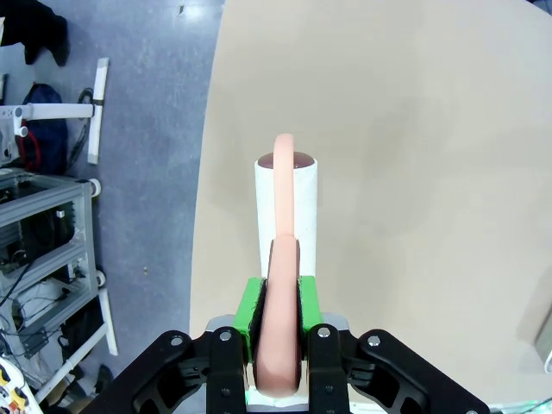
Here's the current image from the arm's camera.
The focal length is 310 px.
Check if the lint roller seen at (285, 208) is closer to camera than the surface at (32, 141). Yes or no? Yes
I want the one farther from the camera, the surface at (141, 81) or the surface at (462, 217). The farther one is the surface at (141, 81).
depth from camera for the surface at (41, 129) It's roughly 113.7 cm from the lens.
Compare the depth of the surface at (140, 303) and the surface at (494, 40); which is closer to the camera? Should be the surface at (494, 40).
